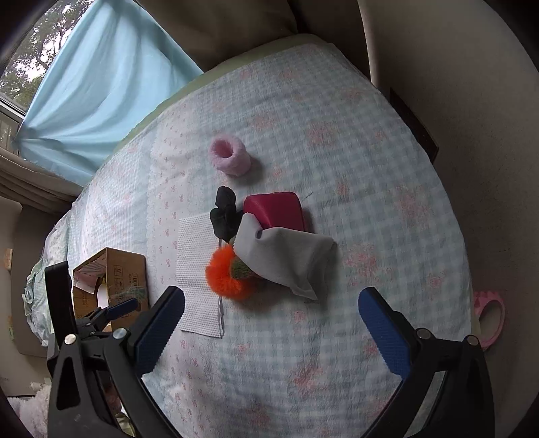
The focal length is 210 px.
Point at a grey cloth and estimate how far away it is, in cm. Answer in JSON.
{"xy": [287, 257], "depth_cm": 20.3}
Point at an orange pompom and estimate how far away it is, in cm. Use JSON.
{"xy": [219, 280], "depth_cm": 24.4}
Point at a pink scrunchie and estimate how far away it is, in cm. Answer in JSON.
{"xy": [229, 157], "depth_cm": 29.0}
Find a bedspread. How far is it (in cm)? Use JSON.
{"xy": [294, 365], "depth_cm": 22.1}
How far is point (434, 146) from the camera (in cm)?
35.8
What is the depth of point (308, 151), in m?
0.287
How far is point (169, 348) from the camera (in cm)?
31.2
